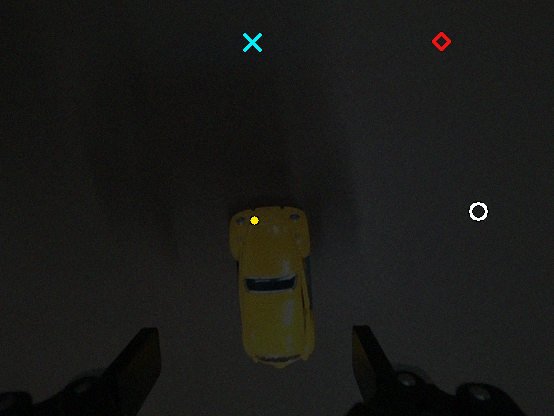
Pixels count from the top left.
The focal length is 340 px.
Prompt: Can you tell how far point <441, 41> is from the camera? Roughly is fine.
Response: ~181 mm.

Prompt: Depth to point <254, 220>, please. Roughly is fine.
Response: ~180 mm.

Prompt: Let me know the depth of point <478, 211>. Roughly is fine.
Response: ~201 mm.

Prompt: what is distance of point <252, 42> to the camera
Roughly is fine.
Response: ~185 mm.

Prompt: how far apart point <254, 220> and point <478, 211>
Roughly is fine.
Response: ~135 mm.

